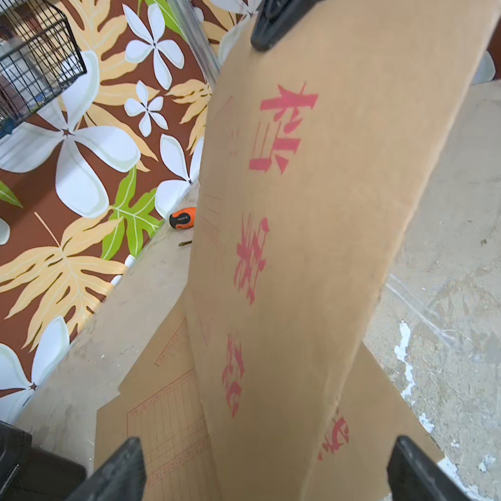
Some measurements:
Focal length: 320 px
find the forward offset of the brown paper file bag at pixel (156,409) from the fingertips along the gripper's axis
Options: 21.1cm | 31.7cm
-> 21.1cm
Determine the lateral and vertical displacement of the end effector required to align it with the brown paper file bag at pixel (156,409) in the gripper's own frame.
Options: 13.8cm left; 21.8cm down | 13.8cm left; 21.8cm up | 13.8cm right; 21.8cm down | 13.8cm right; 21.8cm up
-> 13.8cm left; 21.8cm down
